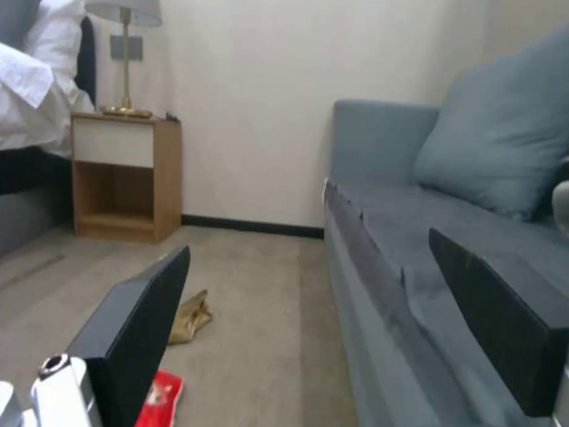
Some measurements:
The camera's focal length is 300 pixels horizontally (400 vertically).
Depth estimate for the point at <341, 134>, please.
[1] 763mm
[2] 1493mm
2
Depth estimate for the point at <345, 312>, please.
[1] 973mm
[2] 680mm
2
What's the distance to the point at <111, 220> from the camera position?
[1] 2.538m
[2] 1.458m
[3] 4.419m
2
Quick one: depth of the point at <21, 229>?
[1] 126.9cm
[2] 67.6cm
1
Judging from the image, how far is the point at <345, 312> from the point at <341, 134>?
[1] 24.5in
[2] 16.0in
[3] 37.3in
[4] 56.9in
3
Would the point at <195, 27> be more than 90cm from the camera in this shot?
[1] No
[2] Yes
2
